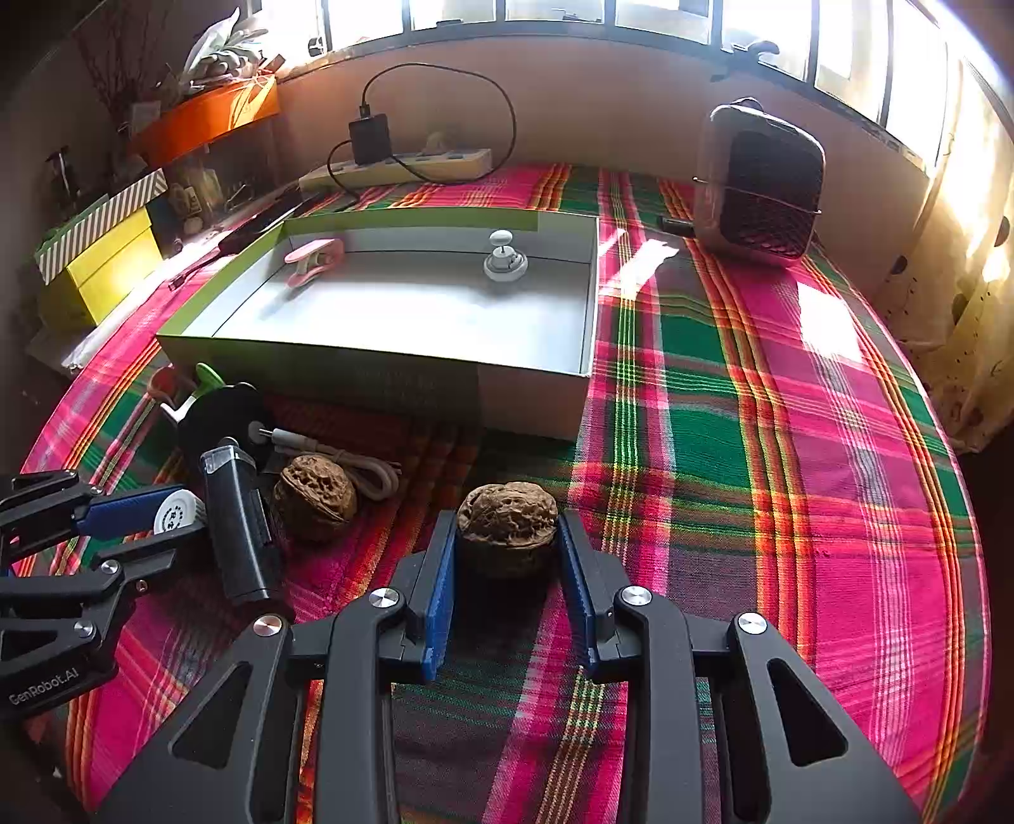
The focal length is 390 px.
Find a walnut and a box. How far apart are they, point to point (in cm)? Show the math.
Walnut: at (505, 521), depth ≈ 10.5 cm
Box: at (406, 330), depth ≈ 19.5 cm
Offset in the image plane ≈ 9.2 cm
Depth offset = 19.5 − 10.5 = 9.0 cm
Distance = √(offset in the image plane² + depth offset²) = √(9.2² + 9.0²) = 12.9 cm
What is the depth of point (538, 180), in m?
0.38
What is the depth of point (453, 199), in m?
0.33
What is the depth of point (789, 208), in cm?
20.9
